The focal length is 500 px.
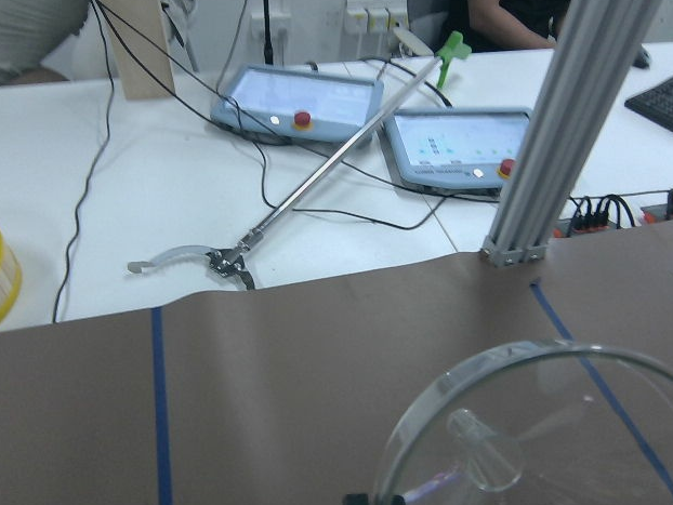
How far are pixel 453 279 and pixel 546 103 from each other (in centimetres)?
20.2

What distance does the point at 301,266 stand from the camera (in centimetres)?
69.8

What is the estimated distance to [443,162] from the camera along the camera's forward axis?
834 millimetres

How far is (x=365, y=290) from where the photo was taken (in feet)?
1.748

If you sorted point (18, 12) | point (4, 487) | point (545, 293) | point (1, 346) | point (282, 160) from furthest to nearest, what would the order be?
point (18, 12), point (282, 160), point (545, 293), point (1, 346), point (4, 487)

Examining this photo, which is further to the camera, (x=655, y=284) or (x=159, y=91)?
(x=159, y=91)

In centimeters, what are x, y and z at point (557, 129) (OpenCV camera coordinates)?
(20.0, -11.1, 45.3)

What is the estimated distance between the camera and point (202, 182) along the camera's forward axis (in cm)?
81.4

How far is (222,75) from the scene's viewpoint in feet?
3.375

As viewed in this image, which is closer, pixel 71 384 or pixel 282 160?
pixel 71 384

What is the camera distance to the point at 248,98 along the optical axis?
0.934 meters

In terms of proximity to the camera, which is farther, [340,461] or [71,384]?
[71,384]

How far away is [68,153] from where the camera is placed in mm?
845

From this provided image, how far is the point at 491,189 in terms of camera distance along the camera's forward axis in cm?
81.7

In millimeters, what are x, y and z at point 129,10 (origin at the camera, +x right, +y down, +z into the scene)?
(-353, -414, 858)

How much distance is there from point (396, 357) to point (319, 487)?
13.9 cm

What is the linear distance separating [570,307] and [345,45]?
2.127m

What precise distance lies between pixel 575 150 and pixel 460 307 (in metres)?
0.188

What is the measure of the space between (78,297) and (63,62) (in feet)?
2.867

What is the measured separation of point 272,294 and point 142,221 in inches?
12.76

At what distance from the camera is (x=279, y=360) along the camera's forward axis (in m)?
0.469

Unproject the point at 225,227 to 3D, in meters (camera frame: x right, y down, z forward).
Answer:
(-0.164, -0.037, 0.744)

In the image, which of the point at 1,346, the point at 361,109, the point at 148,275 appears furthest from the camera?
the point at 361,109
